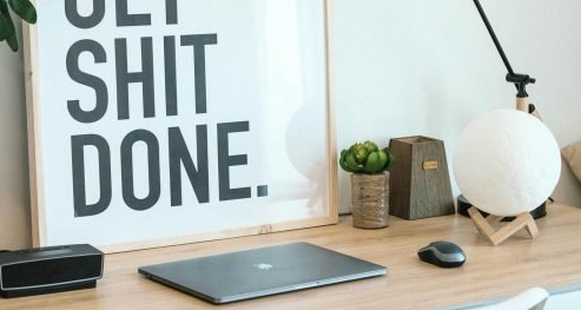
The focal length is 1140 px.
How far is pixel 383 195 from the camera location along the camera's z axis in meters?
2.33

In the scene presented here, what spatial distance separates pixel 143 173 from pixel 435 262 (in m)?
0.58

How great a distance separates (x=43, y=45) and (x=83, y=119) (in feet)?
0.51

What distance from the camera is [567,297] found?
2039 millimetres

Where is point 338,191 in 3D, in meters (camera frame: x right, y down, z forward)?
(0.10, 0.08, 2.44)

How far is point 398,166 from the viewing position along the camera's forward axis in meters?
2.44

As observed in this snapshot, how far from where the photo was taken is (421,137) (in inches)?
99.3

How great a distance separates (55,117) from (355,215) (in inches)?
25.8

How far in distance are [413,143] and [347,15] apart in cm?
30

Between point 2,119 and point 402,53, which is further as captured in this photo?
point 402,53

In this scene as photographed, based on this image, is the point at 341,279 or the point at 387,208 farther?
the point at 387,208

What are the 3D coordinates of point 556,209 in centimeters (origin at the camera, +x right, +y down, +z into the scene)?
(59, 12, 254)

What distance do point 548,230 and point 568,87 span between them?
540mm

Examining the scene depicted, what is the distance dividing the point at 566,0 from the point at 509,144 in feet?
2.14

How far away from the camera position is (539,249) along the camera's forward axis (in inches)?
85.7

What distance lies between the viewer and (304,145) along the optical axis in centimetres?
235

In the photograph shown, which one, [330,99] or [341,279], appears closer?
[341,279]

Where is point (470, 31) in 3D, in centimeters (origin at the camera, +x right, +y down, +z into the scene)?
(41, -28, 257)

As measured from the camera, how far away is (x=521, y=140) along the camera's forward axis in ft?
7.21

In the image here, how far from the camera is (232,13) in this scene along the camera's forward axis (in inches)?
88.3

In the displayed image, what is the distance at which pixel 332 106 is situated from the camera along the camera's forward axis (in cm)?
237
